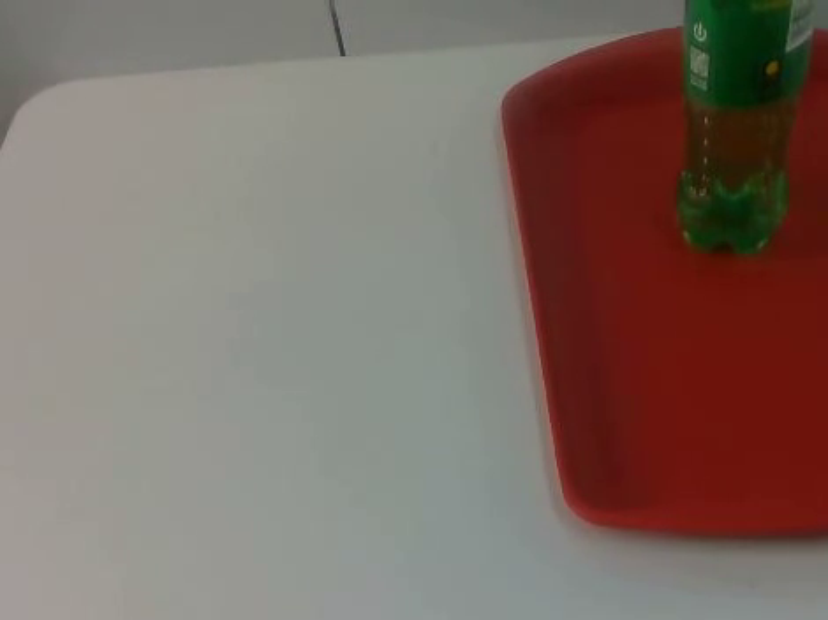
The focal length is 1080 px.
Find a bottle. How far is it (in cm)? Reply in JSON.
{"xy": [746, 44], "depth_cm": 48.4}
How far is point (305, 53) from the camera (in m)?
0.724
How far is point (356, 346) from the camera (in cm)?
55.3
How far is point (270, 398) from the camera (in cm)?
53.1
